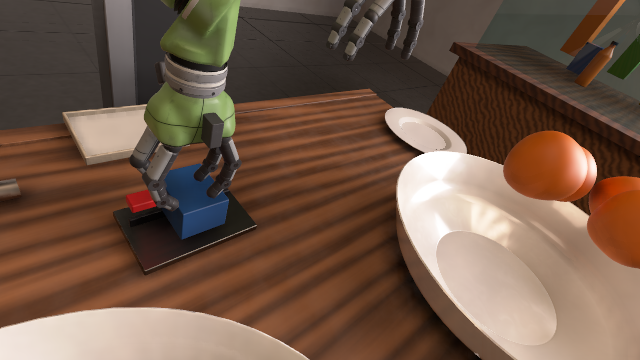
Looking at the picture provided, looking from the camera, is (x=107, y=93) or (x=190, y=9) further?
(x=107, y=93)

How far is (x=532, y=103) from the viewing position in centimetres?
162.5

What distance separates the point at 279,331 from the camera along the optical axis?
44.2cm

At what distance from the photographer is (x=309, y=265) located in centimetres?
53.9

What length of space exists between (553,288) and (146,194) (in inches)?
30.12

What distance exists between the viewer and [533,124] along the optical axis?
164.4cm

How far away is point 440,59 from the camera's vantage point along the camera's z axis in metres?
4.708

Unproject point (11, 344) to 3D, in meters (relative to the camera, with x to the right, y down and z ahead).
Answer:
(-0.245, 0.130, 0.260)

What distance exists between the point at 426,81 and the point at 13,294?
4413mm

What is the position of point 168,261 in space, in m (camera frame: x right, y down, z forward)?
(-0.211, 0.113, 0.456)

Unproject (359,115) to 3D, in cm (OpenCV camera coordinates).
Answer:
(12.3, -20.1, 102.4)

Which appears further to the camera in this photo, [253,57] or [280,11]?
[280,11]

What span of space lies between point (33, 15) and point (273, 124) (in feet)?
9.053

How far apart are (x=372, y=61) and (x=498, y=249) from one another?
380.2 centimetres

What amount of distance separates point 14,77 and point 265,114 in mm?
1895

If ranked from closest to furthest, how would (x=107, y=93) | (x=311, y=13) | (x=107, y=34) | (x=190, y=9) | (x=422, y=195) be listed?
(x=190, y=9), (x=422, y=195), (x=107, y=34), (x=107, y=93), (x=311, y=13)

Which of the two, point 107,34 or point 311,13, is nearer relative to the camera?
point 107,34

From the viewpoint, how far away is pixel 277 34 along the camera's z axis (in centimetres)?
379.0

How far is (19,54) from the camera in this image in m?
2.011

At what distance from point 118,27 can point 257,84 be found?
72.09 inches

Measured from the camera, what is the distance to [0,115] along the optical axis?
1599 mm

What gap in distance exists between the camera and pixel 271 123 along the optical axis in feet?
2.726

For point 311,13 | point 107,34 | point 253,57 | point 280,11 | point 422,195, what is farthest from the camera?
point 311,13
